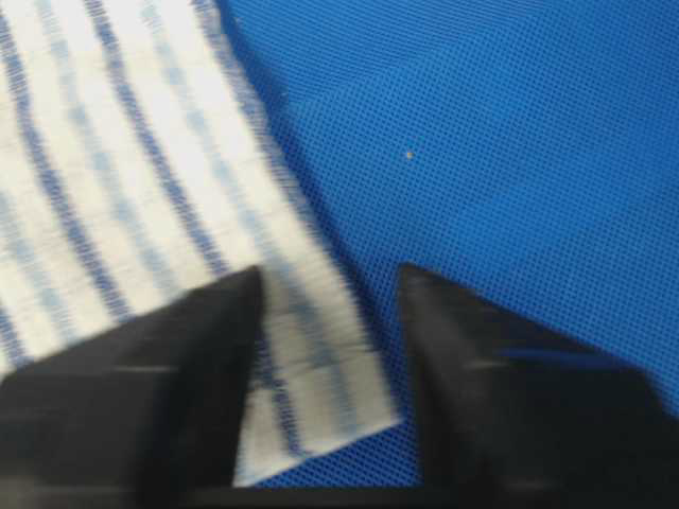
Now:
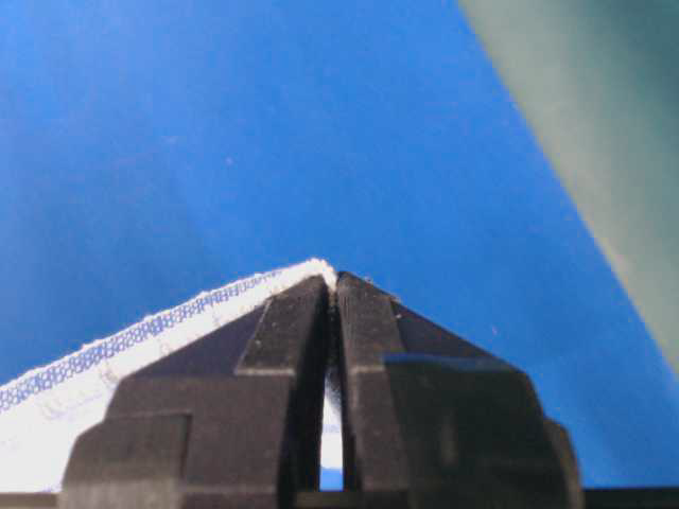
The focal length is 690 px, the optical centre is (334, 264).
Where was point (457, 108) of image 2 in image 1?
out of view
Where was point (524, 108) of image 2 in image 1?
out of view
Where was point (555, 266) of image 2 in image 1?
out of view
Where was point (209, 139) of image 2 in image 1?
out of view
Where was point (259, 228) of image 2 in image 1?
out of view
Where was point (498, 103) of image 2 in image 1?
out of view
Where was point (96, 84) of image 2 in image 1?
out of view
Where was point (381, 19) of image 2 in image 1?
out of view
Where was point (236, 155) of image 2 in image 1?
out of view
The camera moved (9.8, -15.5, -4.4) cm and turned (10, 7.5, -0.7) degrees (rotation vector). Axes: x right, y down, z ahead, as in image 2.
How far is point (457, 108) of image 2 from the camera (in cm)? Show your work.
In image 1: out of view, so can't triangulate
Depth by eye ≈ 34.0 cm
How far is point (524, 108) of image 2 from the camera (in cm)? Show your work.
In image 1: out of view, so can't triangulate
Depth by eye ≈ 34.3 cm
